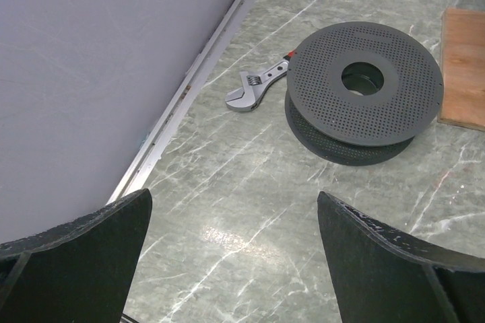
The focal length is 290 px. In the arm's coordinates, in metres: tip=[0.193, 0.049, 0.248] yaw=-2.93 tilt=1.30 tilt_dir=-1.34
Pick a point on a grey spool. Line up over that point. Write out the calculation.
Grey spool: pixel (362, 57)
Spot straight below the gripper: (249, 253)
Error right in the image ≈ 0.154 m
Error up in the image ≈ 0.249 m
Image right, in the arm's axes = (cos(yaw), sin(yaw)) = (cos(-2.93), sin(-2.93)) = (-0.978, -0.210)
Image up, in the arm's axes = (-sin(yaw), cos(yaw)) = (0.210, -0.978)
Move = error right × image right + error up × image up = 0.154 × (-0.978, -0.210) + 0.249 × (0.210, -0.978) = (-0.098, -0.276) m
New position = tip + move = (0.193, 0.049) + (-0.098, -0.276) = (0.095, -0.227) m
Distance to move = √((-0.098)² + (-0.276)²) = 0.293 m
Lined up to begin with (within 0.02 m)? 0.293 ≥ 0.02, so no
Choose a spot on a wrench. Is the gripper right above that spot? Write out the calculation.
Wrench: pixel (244, 97)
Spot straight below the gripper: (249, 253)
Error right in the image ≈ -0.009 m
Error up in the image ≈ 0.227 m
Image right, in the arm's axes = (cos(yaw), sin(yaw)) = (cos(-2.93), sin(-2.93)) = (-0.978, -0.210)
Image up, in the arm's axes = (-sin(yaw), cos(yaw)) = (0.210, -0.978)
Move = error right × image right + error up × image up = -0.009 × (-0.978, -0.210) + 0.227 × (0.210, -0.978) = (0.056, -0.220) m
New position = tip + move = (0.193, 0.049) + (0.056, -0.220) = (0.249, -0.171) m
Distance to move = √(0.056² + (-0.220)²) = 0.227 m
Lined up (within 0.02 m)? 0.227 ≥ 0.02, so no
